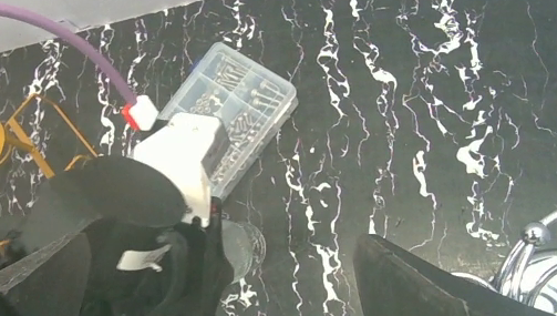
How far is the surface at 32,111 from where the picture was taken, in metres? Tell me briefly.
Around 0.737 metres.
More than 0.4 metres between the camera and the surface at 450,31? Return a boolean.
true
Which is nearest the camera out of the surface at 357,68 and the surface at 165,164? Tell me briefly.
Going with the surface at 165,164.
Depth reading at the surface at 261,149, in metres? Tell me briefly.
Around 0.595 metres.
